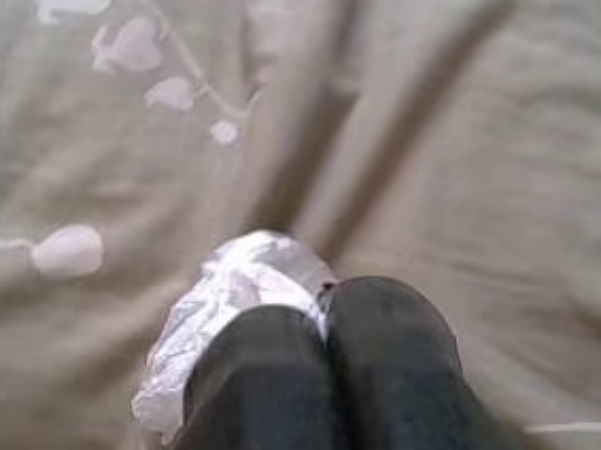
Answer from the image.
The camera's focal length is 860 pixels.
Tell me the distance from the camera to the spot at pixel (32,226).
289 mm
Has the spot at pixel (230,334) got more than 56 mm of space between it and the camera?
Yes
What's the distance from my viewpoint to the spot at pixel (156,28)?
315 mm
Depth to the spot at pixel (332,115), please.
312 mm
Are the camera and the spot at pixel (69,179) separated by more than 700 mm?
No
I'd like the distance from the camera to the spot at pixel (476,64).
323 mm
